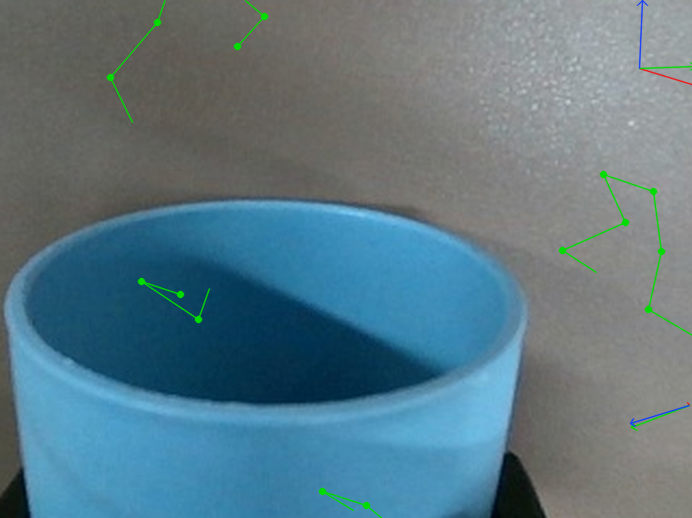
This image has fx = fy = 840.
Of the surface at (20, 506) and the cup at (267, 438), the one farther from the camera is the surface at (20, 506).
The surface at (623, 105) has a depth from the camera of 15.8 centimetres.
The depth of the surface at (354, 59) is 15.7 centimetres.
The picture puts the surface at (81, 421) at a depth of 10.4 centimetres.
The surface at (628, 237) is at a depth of 16.6 centimetres.
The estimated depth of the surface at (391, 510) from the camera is 11.0 centimetres.
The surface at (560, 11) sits 15.3 centimetres from the camera.
